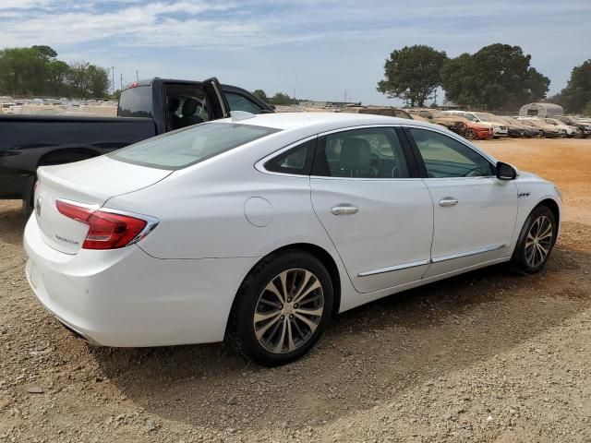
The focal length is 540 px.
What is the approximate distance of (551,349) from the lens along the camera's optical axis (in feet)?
12.2

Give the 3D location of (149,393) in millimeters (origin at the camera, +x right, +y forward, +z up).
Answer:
(-827, 3062, -973)

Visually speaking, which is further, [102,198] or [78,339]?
[78,339]

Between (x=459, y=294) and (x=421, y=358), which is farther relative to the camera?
(x=459, y=294)

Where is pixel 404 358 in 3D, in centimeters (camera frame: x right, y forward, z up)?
(71, 353, -89)

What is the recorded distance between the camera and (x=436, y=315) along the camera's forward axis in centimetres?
428

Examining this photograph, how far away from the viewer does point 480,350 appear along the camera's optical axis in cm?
366

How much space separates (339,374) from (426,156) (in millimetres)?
1875

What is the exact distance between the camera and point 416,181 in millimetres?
4031

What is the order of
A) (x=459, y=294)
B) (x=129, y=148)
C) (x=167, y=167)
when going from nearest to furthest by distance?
1. (x=167, y=167)
2. (x=129, y=148)
3. (x=459, y=294)

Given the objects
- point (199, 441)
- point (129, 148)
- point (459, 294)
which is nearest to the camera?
point (199, 441)

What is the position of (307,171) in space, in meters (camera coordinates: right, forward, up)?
(0.07, 3.46, 0.32)

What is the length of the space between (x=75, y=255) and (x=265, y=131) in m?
1.43

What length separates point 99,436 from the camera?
268 centimetres

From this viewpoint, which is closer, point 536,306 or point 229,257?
point 229,257

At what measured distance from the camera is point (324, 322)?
3498 mm

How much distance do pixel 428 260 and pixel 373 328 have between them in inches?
25.9

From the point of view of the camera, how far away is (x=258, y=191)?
315cm

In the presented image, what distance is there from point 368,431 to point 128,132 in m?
4.87

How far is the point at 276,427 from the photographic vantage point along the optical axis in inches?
110

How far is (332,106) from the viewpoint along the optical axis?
55.6 m

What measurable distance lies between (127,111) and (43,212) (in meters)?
4.68

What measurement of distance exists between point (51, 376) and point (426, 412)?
2171 mm
